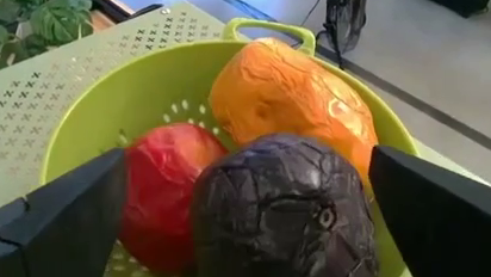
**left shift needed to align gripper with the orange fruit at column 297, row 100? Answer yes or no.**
no

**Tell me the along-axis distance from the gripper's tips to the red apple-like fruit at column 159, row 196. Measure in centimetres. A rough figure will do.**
3 centimetres

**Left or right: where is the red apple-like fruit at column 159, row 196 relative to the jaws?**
left

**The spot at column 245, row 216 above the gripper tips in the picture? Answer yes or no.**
no

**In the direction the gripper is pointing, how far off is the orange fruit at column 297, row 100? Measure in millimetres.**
53 millimetres

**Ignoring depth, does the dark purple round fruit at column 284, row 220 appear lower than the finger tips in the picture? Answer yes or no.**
yes

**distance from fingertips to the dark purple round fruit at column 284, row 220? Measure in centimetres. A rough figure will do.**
2 centimetres

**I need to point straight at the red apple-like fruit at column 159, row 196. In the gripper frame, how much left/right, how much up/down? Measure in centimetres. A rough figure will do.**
left: 3 centimetres, down: 3 centimetres

